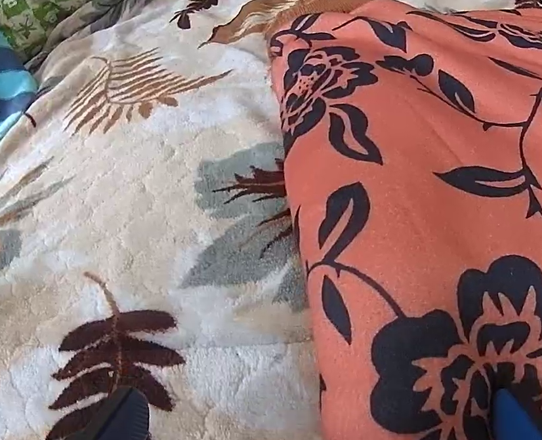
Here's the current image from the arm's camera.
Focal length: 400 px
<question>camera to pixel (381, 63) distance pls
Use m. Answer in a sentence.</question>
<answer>Measured from the camera, pixel (381, 63) is 0.165 meters away.</answer>
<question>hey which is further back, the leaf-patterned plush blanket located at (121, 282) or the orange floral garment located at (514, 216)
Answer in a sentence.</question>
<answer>Of the leaf-patterned plush blanket located at (121, 282) and the orange floral garment located at (514, 216), the camera is farther from the leaf-patterned plush blanket.</answer>
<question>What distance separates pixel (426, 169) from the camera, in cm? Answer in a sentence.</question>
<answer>In this image, the depth of pixel (426, 169) is roughly 12.3 centimeters.</answer>
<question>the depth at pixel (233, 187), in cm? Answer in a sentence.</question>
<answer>From the lens, pixel (233, 187) is about 21.6 centimeters away.</answer>
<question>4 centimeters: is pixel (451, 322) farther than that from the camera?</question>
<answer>Yes</answer>
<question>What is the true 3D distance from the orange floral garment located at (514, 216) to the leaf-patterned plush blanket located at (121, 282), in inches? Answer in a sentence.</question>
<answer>A string stretched from the orange floral garment located at (514, 216) to the leaf-patterned plush blanket located at (121, 282) would measure 6.6 inches.</answer>
